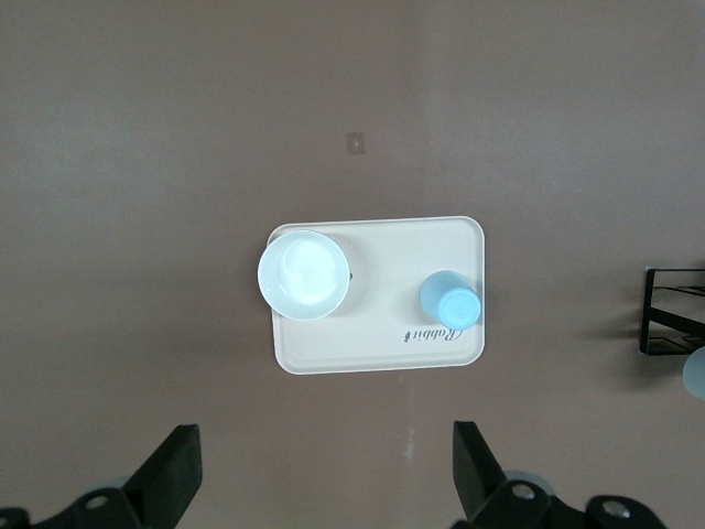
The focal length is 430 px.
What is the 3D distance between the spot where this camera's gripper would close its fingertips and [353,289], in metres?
0.452

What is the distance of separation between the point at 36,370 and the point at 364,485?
517mm

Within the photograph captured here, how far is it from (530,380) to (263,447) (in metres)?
0.417

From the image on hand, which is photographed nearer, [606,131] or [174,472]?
[174,472]

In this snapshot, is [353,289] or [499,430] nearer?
[353,289]

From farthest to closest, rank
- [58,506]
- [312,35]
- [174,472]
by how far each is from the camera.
[58,506] > [312,35] > [174,472]

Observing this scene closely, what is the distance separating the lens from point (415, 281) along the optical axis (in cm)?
61.6

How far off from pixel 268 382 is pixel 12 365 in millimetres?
372

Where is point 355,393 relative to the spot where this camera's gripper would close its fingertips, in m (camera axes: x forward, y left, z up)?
(0.475, -0.009, -0.124)

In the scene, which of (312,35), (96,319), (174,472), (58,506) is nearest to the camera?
(174,472)

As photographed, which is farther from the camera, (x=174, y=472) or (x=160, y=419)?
(x=160, y=419)

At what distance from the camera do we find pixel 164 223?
1.946ft

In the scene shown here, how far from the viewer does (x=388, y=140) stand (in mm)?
585

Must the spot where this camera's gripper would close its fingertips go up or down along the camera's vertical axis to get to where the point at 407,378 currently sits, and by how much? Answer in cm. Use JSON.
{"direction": "down", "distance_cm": 10.1}

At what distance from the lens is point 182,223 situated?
1.948ft

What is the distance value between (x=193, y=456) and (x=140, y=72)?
0.578m

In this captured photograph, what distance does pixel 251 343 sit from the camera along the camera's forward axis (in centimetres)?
62.2

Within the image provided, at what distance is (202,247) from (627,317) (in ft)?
2.072

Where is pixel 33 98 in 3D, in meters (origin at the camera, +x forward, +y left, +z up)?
(0.564, 0.429, 0.227)

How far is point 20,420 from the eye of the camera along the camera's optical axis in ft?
2.065

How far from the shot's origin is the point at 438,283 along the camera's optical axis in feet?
1.865

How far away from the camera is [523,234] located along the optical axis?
610 mm

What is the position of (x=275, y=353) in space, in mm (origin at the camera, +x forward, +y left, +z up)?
(625, 117, -123)

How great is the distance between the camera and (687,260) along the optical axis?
0.622 metres

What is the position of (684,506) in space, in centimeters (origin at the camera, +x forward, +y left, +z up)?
(68.2, -52.7, -38.0)

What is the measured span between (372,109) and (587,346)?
46.9 centimetres

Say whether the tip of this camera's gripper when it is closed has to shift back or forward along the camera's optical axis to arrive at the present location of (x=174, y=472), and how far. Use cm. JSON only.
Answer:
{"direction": "back", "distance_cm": 3.6}
